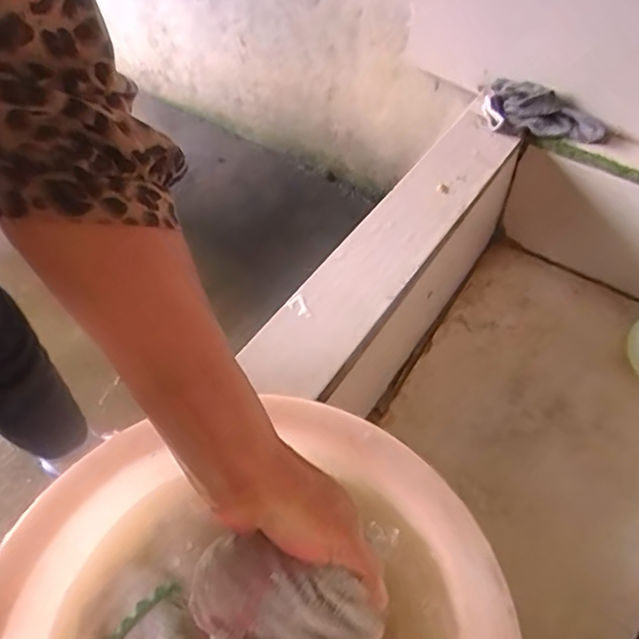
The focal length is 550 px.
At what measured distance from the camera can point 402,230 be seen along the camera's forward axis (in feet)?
2.374

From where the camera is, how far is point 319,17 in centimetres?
102.7

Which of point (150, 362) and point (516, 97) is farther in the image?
point (516, 97)

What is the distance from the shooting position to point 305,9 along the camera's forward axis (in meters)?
1.031

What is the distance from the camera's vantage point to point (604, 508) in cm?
74.9

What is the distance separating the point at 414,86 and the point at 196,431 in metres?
0.875

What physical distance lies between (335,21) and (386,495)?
2.961 feet

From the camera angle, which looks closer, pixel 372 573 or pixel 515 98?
pixel 372 573

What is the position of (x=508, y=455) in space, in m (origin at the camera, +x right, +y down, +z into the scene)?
(0.273, 0.197, 0.799)

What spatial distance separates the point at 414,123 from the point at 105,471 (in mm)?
847

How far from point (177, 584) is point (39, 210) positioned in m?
0.311

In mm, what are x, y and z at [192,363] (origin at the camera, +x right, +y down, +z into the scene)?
(-68, 24, 297)

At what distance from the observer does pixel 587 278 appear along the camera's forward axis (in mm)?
952

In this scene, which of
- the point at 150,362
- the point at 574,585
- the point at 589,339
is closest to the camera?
the point at 150,362

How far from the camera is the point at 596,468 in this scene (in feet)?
2.570

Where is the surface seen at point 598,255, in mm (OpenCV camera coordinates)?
(475, -109, 940)

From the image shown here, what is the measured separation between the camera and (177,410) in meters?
0.303

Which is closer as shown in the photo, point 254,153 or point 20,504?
point 20,504

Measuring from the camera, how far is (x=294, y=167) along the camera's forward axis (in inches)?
51.85

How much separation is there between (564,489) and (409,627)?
1.469 ft

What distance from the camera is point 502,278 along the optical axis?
39.18 inches

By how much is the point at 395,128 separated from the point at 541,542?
765 millimetres

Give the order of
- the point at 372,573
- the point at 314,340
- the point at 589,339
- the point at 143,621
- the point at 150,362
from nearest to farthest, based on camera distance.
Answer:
the point at 150,362 < the point at 372,573 < the point at 143,621 < the point at 314,340 < the point at 589,339
